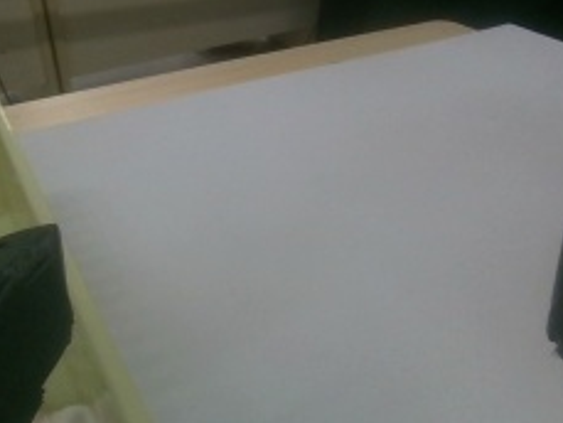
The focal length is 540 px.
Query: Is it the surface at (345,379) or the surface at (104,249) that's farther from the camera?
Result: The surface at (104,249) is more distant.
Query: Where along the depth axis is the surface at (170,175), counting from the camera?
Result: 36.8cm from the camera.
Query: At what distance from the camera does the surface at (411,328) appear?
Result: The depth is 27.0cm.
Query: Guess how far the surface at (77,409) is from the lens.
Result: Around 20.9cm.
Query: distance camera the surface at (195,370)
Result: That's 24.0cm.
